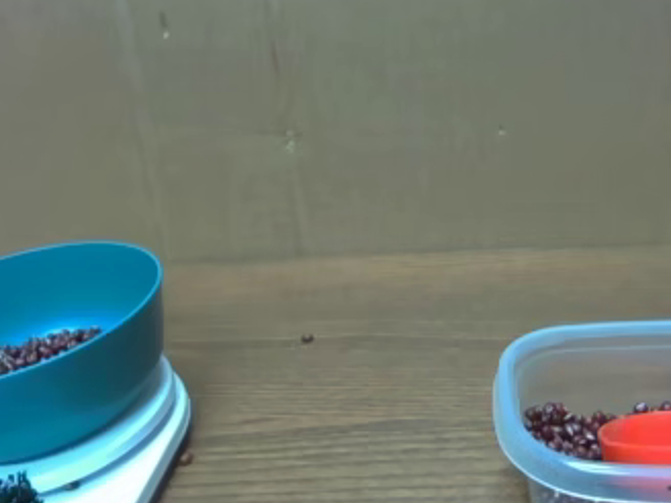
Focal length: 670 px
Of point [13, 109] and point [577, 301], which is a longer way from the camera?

point [13, 109]

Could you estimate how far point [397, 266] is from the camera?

~60.9 cm

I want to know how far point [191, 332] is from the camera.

~54.1 cm

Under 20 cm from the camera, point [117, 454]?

no

